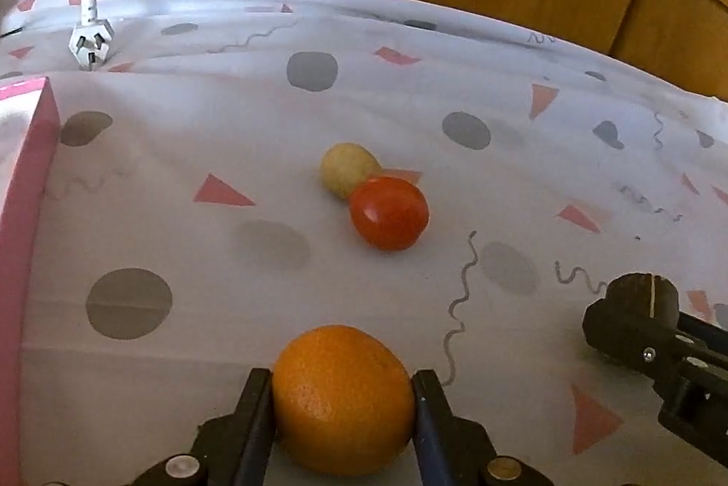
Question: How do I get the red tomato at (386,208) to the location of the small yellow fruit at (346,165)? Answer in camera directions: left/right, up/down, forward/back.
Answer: 1.5 centimeters left; 2.0 centimeters up; 1.7 centimeters forward

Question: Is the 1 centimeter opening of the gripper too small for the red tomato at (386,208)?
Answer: yes

